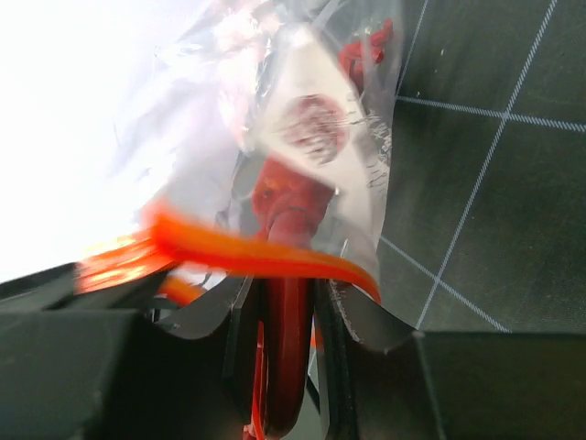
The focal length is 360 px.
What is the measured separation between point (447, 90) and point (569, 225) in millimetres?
120

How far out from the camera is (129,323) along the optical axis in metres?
0.04

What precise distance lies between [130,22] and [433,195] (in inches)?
23.93

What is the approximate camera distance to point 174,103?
0.65 m

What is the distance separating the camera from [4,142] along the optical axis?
60.5 centimetres

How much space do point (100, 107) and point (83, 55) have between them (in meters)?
0.09

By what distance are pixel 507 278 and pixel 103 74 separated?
26.84 inches

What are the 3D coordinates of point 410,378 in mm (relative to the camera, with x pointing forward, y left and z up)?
(37, -12, -16)

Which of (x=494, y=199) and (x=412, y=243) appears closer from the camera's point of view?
(x=494, y=199)

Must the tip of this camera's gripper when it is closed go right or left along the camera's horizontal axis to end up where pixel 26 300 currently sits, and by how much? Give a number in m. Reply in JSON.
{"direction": "left", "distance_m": 0.091}

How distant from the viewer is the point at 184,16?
627mm

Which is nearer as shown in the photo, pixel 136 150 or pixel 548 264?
pixel 548 264

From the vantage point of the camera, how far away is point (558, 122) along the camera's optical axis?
0.18 m

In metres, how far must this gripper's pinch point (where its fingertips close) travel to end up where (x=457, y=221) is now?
0.13

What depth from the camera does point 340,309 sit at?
86 millimetres

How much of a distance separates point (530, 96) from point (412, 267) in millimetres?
128

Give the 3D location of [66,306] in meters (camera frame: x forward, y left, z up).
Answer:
(0.122, 0.078, -0.030)

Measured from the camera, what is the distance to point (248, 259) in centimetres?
9.2

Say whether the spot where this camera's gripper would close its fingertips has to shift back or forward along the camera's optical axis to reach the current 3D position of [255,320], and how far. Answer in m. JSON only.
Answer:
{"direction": "back", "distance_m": 0.038}

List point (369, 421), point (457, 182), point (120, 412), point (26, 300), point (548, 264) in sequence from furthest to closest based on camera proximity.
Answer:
point (457, 182) → point (548, 264) → point (26, 300) → point (369, 421) → point (120, 412)

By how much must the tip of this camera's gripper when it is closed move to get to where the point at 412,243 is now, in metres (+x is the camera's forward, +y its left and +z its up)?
(0.111, -0.089, 0.001)

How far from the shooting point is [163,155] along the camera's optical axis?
2.238 feet

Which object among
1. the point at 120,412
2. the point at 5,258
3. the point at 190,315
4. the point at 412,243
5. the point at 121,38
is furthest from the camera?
the point at 5,258

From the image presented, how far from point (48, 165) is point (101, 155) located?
8.9 cm

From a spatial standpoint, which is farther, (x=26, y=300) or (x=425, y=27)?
(x=425, y=27)

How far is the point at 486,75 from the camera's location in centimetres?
21.6

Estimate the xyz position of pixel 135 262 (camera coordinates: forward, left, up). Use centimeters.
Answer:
(11.9, 5.3, -1.4)
